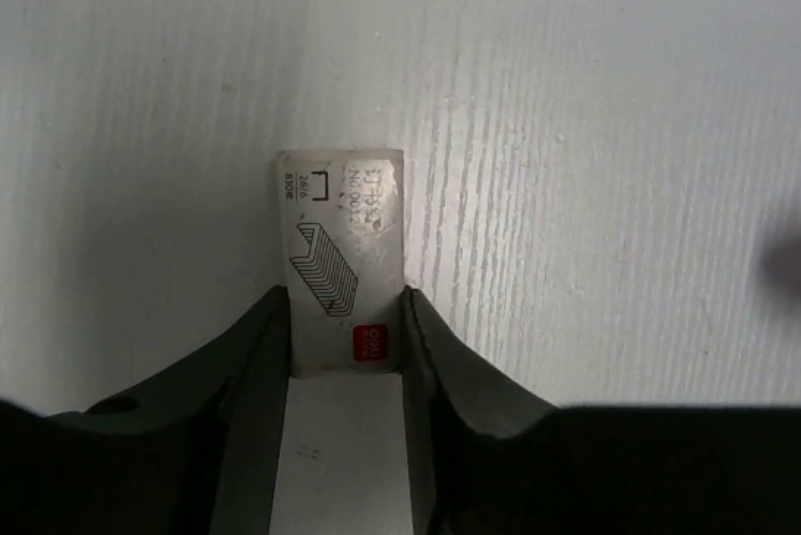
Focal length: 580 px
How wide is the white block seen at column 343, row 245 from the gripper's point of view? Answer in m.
I'd put it at 0.028 m.

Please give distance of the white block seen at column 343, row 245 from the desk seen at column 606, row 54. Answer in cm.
I get 8.8 cm.

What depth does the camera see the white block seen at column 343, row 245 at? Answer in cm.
Looks like 13.6 cm.

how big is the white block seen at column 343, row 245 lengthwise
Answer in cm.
Roughly 5.2 cm at its longest.

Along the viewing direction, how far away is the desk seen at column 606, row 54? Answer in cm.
15.3 cm, roughly.

